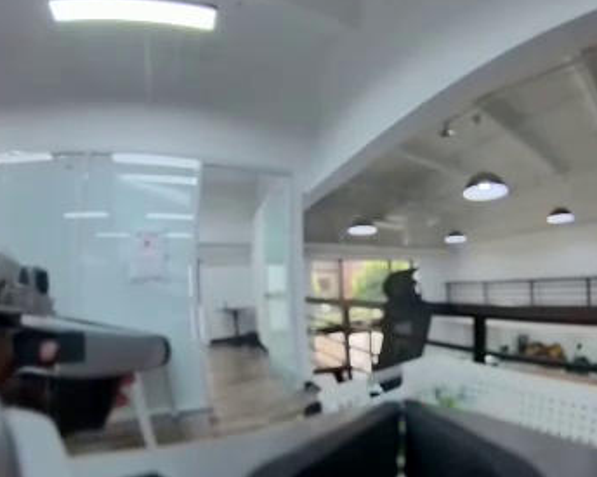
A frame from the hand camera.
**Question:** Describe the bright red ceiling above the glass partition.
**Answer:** The ceiling is white or grey, not red.

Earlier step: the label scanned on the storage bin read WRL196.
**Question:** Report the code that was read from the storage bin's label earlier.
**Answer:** WRL196

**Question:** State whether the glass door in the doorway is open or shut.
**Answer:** Open

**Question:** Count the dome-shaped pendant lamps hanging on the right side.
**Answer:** Four

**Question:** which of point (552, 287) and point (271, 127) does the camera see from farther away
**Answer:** point (552, 287)

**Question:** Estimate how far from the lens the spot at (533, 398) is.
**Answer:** approximately 0.22 m

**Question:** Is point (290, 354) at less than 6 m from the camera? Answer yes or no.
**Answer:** yes

